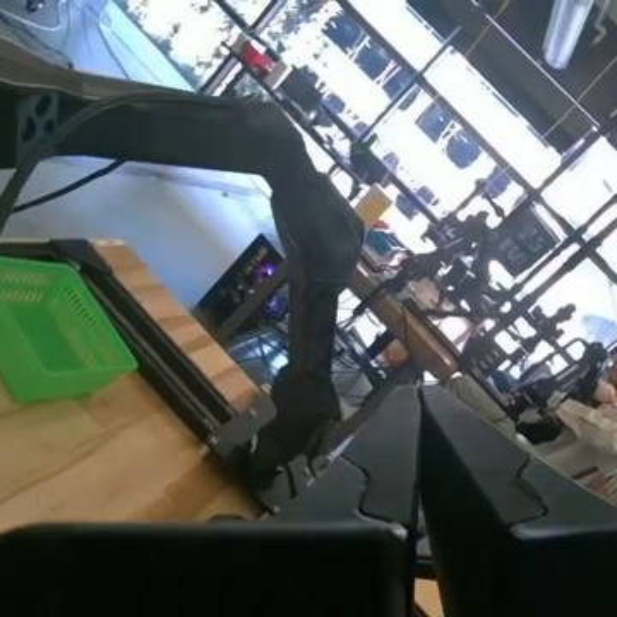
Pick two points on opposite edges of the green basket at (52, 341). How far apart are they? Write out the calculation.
True size ≈ 15.8 cm
Edges: (5, 257), (82, 394)
Size in the image = √((82 - 5)² + (394 - 257)²) = 157 px
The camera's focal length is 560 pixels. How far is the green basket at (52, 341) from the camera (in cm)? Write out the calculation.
Distance from the camera = focal length · true size / size in the image = 560 · 15.8 / 157 = 56.4 cm
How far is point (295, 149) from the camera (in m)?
0.39
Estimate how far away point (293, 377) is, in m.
0.60
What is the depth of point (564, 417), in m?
2.09
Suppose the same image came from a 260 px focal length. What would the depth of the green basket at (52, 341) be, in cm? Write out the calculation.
Distance from the camera = focal length · true size / size in the image = 260 · 15.8 / 157 = 26.2 cm
